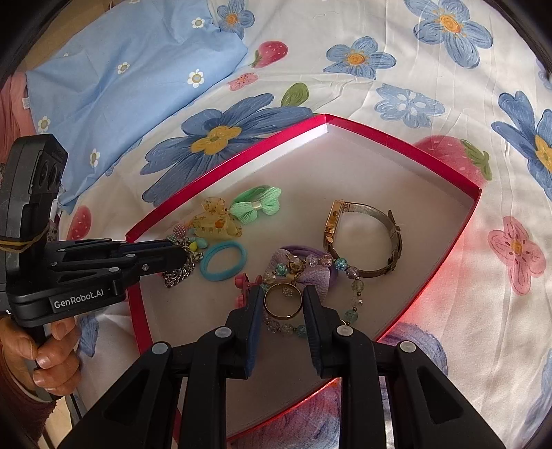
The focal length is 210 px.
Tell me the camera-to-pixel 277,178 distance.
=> About 0.219 metres
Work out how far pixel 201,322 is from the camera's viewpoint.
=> About 0.140 metres
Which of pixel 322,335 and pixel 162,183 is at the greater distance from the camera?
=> Pixel 162,183
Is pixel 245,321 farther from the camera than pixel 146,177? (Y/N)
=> N
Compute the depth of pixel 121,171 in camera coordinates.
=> About 0.322 metres
